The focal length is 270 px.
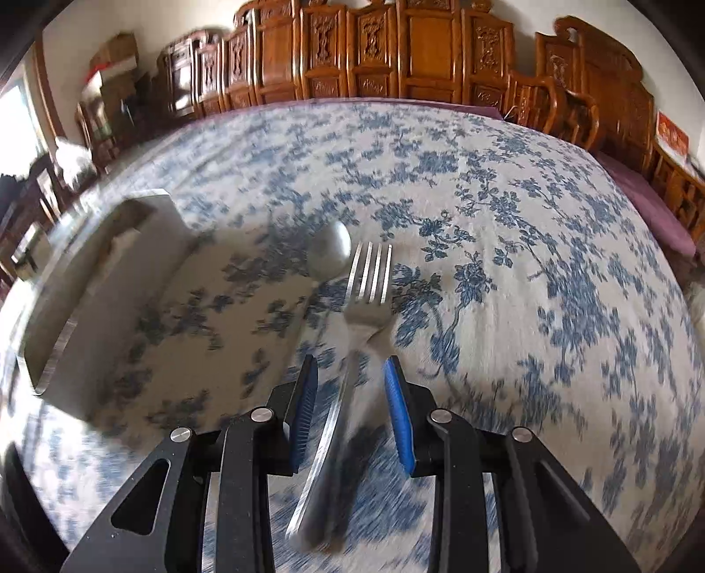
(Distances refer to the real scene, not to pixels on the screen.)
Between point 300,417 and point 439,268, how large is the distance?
0.14 meters

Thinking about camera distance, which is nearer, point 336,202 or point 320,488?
point 320,488

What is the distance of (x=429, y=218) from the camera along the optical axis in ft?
0.69

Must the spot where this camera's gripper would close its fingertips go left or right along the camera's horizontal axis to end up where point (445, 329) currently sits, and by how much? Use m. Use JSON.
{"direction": "right", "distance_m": 0.054}

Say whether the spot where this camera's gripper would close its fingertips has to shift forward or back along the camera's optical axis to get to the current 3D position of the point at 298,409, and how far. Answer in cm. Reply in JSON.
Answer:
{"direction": "back", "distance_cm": 4.2}

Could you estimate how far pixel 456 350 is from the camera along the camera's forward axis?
142 millimetres

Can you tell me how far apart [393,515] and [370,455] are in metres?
0.03

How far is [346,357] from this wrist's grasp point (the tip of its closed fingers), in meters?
0.02

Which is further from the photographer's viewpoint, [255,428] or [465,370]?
[465,370]

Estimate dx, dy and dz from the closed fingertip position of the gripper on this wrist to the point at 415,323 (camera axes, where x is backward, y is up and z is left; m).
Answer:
(-0.026, 0.022, -0.037)

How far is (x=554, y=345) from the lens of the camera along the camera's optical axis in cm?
13.5

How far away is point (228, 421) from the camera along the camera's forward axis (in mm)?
127

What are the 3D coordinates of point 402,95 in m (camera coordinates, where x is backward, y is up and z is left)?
(-0.890, 0.842, -0.215)

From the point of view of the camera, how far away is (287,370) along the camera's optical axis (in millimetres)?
144

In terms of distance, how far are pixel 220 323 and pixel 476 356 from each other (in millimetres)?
160

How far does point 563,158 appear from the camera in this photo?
30.6 cm

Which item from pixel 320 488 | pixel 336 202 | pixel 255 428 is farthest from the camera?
pixel 336 202

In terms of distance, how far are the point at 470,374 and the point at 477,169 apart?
24.6cm

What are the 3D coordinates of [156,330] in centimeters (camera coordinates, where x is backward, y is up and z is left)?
(-16.5, -2.5, 14.6)

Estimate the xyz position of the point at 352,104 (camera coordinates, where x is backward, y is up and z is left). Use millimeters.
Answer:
(-466, 405, -3)

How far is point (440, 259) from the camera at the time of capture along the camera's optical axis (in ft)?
0.60

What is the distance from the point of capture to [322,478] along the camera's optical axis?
10.7 centimetres

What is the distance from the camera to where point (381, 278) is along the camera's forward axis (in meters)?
0.17

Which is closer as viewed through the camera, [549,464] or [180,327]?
[549,464]

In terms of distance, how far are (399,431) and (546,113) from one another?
773mm

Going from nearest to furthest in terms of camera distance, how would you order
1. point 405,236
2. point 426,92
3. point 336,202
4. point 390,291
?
point 390,291 < point 405,236 < point 336,202 < point 426,92

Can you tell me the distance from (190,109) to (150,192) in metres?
1.60
